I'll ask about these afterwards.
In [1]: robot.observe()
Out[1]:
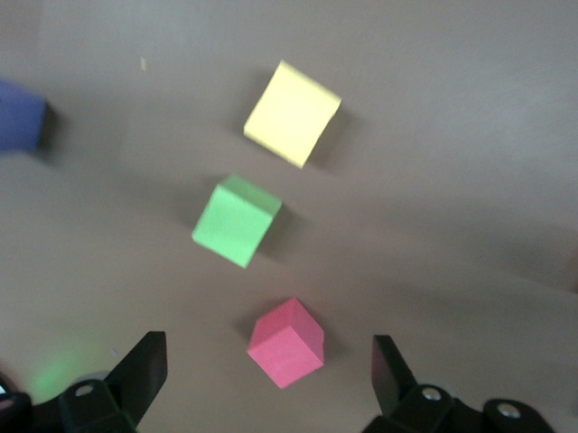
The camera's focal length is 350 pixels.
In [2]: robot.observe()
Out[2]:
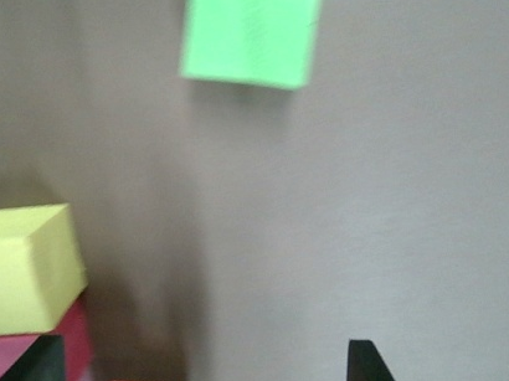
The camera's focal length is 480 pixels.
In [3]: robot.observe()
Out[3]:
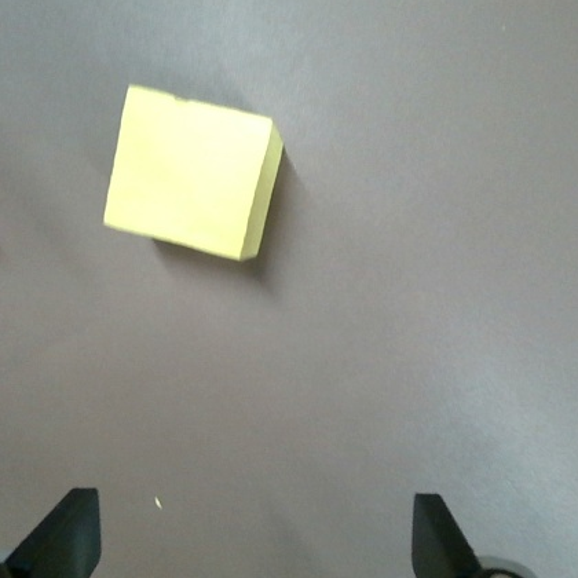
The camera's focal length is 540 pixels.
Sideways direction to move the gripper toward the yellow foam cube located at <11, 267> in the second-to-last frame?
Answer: left
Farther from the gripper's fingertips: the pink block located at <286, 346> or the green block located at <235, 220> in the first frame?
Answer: pink block
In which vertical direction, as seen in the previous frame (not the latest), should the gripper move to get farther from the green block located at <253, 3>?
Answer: down
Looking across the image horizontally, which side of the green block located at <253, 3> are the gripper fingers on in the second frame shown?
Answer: left
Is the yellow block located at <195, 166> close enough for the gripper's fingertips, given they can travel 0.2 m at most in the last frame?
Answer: Yes
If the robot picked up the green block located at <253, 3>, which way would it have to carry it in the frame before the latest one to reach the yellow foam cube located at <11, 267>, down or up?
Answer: down
